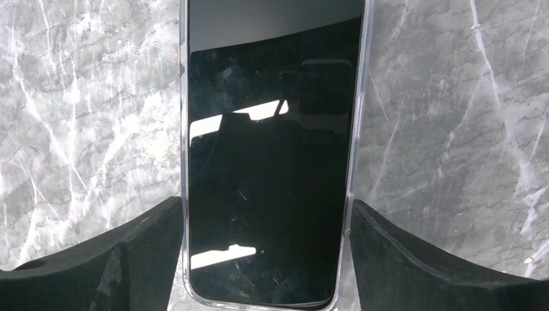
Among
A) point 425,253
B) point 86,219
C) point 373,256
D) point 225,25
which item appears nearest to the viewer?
point 425,253

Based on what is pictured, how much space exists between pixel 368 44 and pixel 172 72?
86 millimetres

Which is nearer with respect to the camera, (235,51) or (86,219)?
(235,51)

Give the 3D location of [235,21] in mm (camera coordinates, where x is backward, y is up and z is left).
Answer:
(-132, 53, 15)

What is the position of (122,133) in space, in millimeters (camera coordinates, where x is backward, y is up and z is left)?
(-157, 10, 71)

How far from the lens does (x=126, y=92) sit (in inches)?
6.02

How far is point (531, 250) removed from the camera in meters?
0.147

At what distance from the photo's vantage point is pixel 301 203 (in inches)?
5.63

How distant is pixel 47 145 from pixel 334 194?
0.458ft

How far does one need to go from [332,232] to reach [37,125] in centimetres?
14.9

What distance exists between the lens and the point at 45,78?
156 mm

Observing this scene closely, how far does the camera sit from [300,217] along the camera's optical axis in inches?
5.67

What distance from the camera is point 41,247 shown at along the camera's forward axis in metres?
0.172

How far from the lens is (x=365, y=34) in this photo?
131mm

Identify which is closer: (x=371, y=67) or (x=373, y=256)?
(x=373, y=256)

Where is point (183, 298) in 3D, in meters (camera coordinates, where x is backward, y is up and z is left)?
(-0.169, -0.074, 0.047)

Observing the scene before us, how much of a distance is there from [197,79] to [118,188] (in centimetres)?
6.9

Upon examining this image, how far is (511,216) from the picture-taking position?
146 millimetres

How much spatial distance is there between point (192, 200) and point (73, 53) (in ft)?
0.283

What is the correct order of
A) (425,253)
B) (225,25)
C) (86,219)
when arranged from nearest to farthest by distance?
(425,253), (225,25), (86,219)

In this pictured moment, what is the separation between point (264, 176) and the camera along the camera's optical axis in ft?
0.466

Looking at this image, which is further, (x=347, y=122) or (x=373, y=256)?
(x=347, y=122)

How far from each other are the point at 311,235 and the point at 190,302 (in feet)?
0.249
